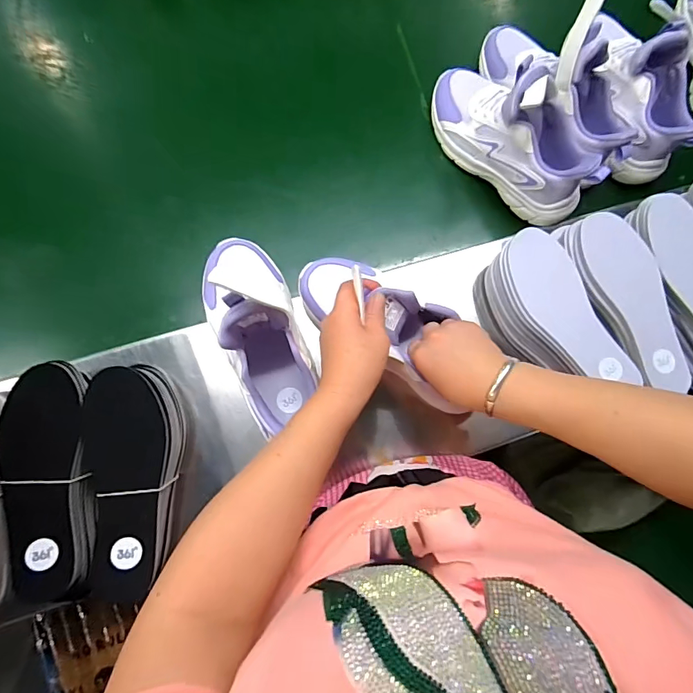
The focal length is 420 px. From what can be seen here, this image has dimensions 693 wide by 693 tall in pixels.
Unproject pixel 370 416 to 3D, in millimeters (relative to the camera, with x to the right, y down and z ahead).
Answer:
(36, 98, 600)

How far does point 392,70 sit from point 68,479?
61.8cm

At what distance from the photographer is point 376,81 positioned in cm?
57.1

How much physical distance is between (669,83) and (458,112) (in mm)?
271

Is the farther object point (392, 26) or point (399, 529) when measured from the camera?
point (392, 26)

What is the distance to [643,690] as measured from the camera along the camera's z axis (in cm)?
15.8

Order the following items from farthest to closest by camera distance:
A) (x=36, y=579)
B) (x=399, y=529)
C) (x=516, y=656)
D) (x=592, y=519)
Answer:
(x=592, y=519)
(x=36, y=579)
(x=399, y=529)
(x=516, y=656)

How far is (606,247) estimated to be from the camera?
0.440 metres

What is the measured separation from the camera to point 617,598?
0.189m

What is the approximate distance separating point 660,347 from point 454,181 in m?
0.327

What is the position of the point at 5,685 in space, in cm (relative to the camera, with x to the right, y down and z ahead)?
(-56.4, 56.3, 75.3)

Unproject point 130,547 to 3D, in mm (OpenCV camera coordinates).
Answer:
(-198, 186, 408)

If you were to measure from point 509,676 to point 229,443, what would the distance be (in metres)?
0.380

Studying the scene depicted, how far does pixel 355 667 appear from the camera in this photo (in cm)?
18.5

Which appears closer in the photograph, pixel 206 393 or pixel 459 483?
pixel 459 483

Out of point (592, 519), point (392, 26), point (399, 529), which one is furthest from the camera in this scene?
point (592, 519)

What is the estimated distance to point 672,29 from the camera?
0.449 m

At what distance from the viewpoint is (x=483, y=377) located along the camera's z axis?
342 mm

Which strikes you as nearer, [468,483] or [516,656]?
[516,656]

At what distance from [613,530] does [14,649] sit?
1225mm

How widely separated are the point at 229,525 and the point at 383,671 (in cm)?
14.9

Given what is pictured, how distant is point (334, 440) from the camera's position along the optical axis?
13.16 inches

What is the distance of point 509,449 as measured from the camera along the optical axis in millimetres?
1025
